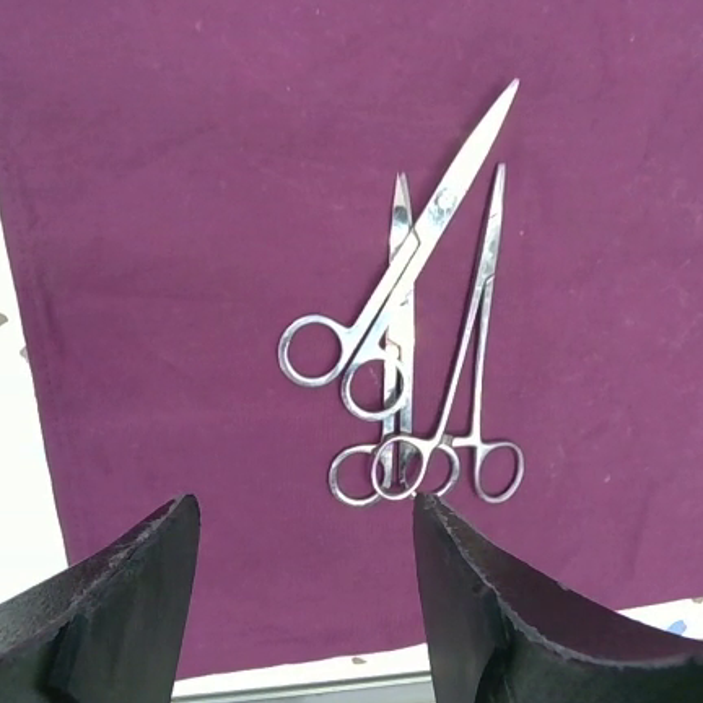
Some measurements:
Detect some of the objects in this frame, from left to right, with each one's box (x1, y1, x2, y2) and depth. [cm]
silver scissors: [278, 80, 519, 421], 25.3 cm
silver scissors: [329, 174, 415, 508], 25.4 cm
silver scissors: [371, 164, 524, 503], 25.7 cm

